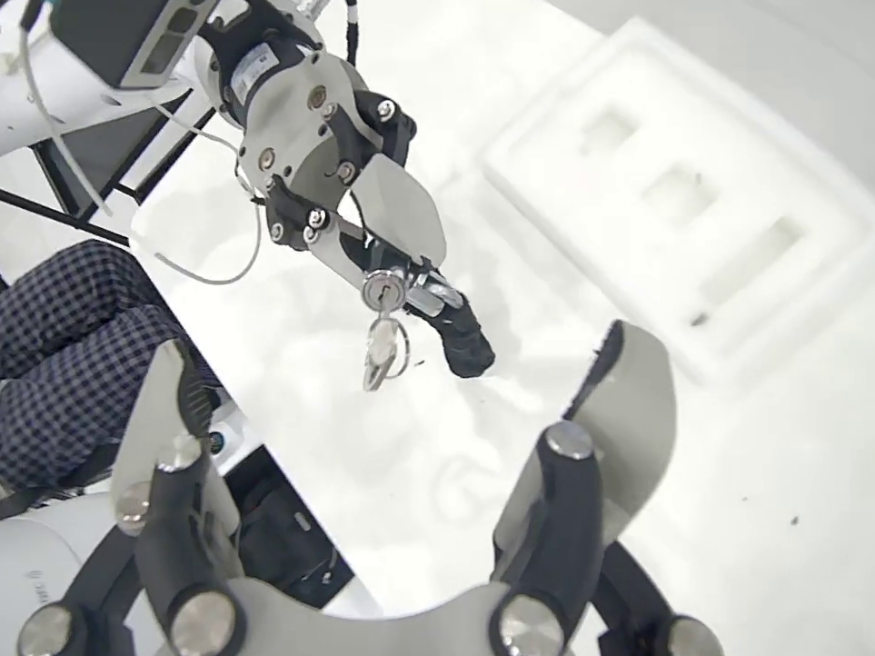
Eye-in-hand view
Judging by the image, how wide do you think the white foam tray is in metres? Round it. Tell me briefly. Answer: It measures about 0.22 m.
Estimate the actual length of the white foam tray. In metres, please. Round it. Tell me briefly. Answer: It measures roughly 0.33 m.
